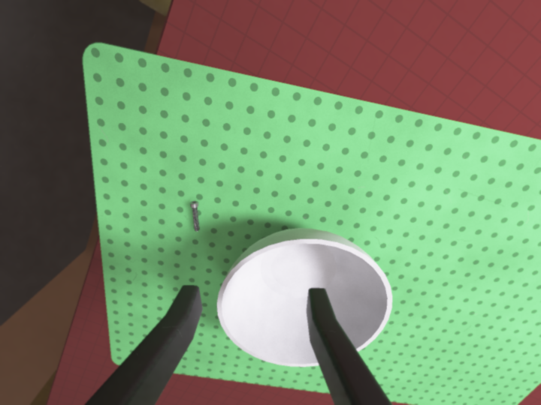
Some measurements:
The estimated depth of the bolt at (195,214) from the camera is 0.190 m.
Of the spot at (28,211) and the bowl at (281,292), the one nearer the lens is the bowl at (281,292).
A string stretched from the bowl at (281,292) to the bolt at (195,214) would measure 0.098 m.
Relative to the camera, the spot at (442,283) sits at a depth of 0.222 m.
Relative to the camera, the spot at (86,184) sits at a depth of 0.933 m.
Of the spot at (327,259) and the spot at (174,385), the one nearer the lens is the spot at (327,259).
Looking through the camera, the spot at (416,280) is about 0.221 m away.
